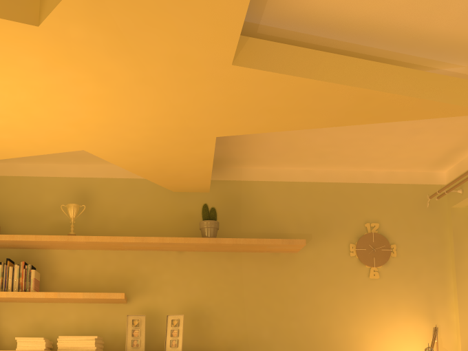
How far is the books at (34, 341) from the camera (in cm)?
428.5
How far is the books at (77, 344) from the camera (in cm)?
428.2
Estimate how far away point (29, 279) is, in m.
4.333
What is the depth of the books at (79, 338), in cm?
429.7
